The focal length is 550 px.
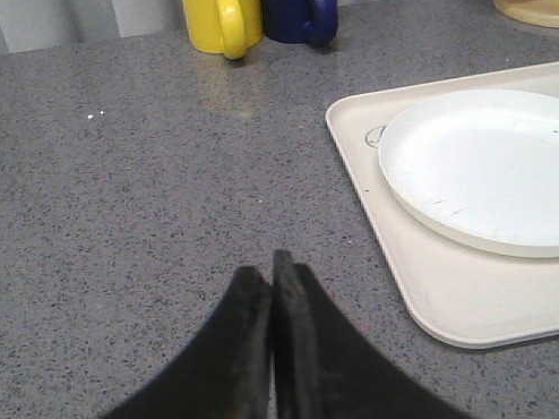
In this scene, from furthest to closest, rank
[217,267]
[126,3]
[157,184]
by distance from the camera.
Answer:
1. [126,3]
2. [157,184]
3. [217,267]

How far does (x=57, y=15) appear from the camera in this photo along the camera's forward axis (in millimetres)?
657

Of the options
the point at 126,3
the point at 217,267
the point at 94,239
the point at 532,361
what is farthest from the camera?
the point at 126,3

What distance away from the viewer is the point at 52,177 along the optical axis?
0.464m

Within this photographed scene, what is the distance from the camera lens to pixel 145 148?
0.485 meters

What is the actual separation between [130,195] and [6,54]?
0.353 metres

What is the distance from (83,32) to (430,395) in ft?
2.353

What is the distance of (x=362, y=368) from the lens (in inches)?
3.15

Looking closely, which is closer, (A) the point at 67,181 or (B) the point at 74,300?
(B) the point at 74,300

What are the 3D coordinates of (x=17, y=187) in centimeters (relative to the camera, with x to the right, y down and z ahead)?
(-21.6, -1.8, 45.7)

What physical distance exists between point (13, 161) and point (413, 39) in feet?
1.392

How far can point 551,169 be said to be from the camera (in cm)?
41.4

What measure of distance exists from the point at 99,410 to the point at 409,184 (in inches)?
10.06

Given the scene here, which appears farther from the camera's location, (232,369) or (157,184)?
(157,184)

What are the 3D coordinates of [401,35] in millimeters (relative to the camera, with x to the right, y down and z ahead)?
(136, -194, 613)

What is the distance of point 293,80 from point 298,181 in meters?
0.164

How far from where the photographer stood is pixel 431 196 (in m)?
0.402

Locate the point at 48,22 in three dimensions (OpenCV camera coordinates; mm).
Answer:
(-279, -226, 657)

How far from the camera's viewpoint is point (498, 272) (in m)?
0.349

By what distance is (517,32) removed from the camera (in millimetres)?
594

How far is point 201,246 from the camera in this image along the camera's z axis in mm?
388

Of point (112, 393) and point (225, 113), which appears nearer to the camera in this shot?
point (112, 393)

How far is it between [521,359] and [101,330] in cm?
24.0
